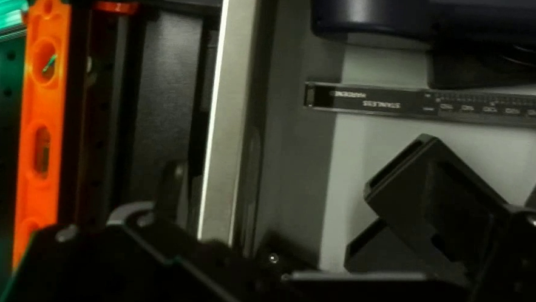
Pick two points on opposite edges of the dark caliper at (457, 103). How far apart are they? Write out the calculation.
True span: about 1.7 cm
Edge pixels: (456, 122), (459, 90)
Apparent span = sqrt((459 - 456)^2 + (122 - 90)^2) = 32 px
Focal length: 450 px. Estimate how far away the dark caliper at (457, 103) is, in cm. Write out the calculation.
Depth = focal length * true span / apparent span = 450 * 1.7 / 32 = 23.9 cm
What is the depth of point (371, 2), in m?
0.198
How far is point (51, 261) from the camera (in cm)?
9.5
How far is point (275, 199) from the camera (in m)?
0.268
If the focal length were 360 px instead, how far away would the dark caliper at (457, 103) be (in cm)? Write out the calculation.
Depth = focal length * true span / apparent span = 360 * 1.7 / 32 = 19.1 cm
